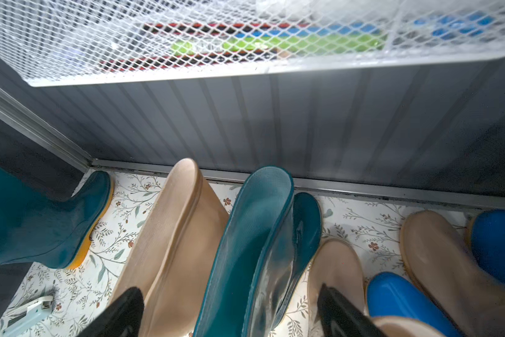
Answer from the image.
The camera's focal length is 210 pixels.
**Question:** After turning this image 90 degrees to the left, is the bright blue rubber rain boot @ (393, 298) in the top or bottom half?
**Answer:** top

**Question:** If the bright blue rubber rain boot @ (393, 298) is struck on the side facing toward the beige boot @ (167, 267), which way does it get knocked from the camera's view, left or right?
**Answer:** right

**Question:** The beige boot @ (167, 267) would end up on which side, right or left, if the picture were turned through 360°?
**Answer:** left

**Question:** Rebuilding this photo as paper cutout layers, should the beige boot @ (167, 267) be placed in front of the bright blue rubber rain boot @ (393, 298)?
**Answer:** yes

